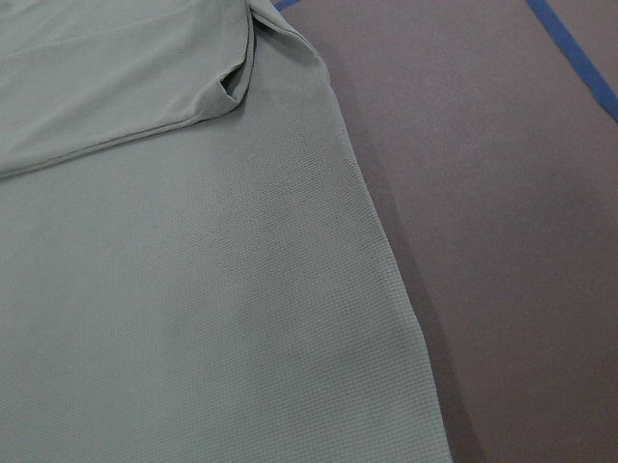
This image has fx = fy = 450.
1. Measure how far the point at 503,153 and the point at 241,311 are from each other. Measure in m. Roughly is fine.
0.17 metres
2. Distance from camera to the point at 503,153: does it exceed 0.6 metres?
No
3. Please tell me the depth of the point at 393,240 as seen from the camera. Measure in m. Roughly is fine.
0.25 metres
